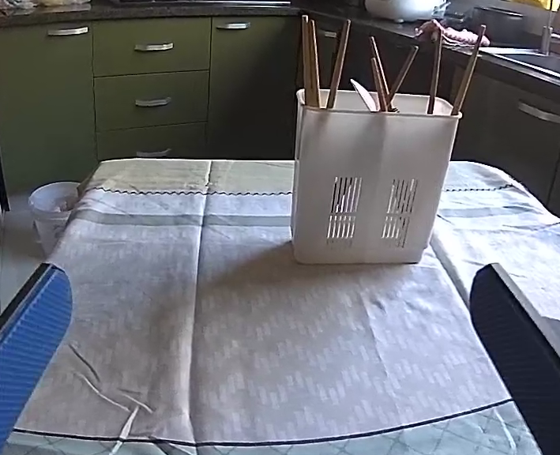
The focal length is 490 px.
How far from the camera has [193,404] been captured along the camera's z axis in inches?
12.28

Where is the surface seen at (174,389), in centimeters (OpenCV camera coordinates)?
(-7.1, 11.5, 32.1)

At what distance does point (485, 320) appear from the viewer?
0.106m

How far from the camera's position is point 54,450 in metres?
0.256

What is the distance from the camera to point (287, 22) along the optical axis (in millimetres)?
1846

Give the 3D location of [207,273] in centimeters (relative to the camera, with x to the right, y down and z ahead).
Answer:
(-6.6, 4.3, 44.1)

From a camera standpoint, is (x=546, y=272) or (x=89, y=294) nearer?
(x=89, y=294)

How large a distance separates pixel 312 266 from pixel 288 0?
5.839 feet

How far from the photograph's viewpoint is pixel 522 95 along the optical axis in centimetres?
103.8

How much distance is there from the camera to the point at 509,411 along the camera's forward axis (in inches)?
12.22

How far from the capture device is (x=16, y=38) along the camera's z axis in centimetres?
142.3

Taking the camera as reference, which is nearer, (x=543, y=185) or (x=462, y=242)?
(x=462, y=242)

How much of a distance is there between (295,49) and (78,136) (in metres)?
0.956

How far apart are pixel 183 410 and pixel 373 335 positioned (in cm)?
16.1

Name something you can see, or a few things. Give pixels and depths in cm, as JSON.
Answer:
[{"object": "white slotted utensil holder", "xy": [374, 181], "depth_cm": 41.8}, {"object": "table", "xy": [242, 353], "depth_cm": 36.0}]

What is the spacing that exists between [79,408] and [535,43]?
5.563ft

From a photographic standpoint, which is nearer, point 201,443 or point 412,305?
point 201,443

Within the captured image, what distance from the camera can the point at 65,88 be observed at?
160.2cm
